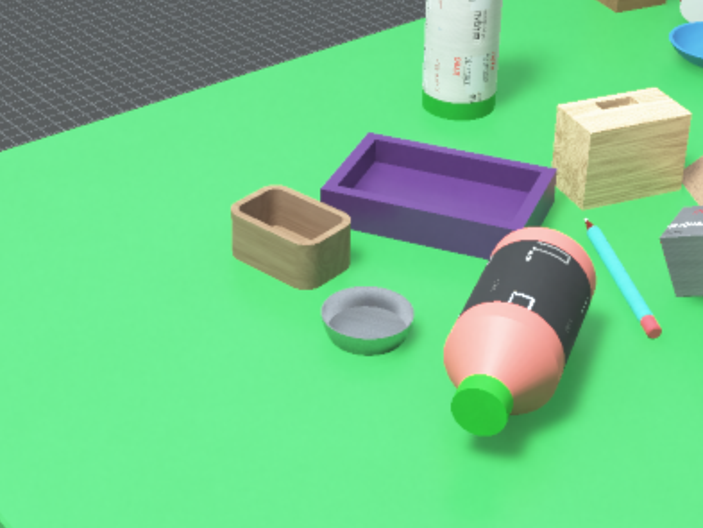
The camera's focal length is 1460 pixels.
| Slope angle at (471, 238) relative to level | 90° |
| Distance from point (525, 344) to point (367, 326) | 5.1in |
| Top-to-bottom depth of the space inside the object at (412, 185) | 0.7in |
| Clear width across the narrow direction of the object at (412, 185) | 2.8in |
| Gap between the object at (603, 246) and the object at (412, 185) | 1.0in |
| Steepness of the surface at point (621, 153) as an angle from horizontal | 90° |
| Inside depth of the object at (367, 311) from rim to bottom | 0.5in |
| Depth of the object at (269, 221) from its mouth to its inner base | 1.1in |
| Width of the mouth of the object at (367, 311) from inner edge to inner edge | 2.1in |
